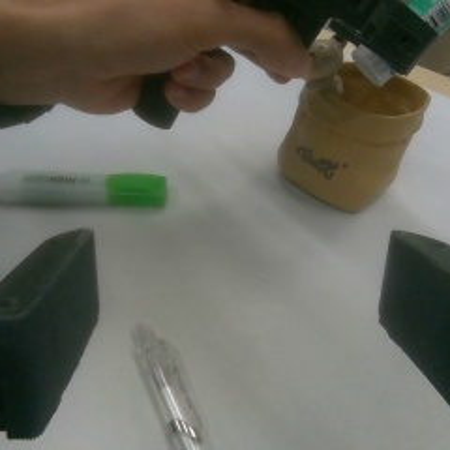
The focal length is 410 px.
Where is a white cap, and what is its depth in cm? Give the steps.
Pixel: (375, 68)
Opposite edges: (356, 48), (388, 80)
Size in the image = sqrt((388 - 356)^2 + (80 - 48)^2) = 45 px
Actual size: about 2.5 cm
Depth = focal length * actual size / size in the image = 410 * 2.5 / 45 = 22.8 cm
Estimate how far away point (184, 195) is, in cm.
29.7
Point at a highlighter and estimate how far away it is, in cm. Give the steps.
Pixel: (25, 186)
Opposite edges: (79, 203), (80, 173)
Size in the image = sqrt((80 - 79)^2 + (203 - 173)^2) = 30 px
Actual size: about 2.2 cm
Depth = focal length * actual size / size in the image = 410 * 2.2 / 30 = 30.1 cm
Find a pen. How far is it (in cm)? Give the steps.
Pixel: (156, 353)
Opposite edges: (150, 395), (184, 380)
Size in the image = sqrt((184 - 150)^2 + (395 - 380)^2) = 37 px
Actual size: about 1.8 cm
Depth = focal length * actual size / size in the image = 410 * 1.8 / 37 = 19.9 cm
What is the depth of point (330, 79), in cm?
25.1
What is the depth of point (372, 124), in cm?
23.7
